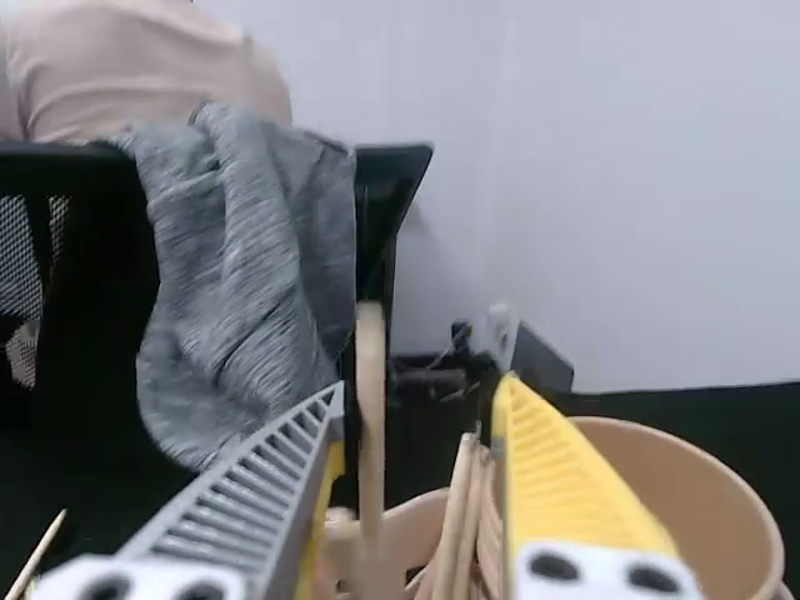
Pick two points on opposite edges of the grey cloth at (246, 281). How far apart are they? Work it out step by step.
True span ≈ 17.7 cm
Edge pixels: (158, 291), (354, 271)
Span in the image = sqrt((354 - 158)^2 + (291 - 271)^2) = 197 px
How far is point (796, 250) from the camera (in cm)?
80.4
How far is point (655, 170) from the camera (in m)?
1.052
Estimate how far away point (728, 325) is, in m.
0.921
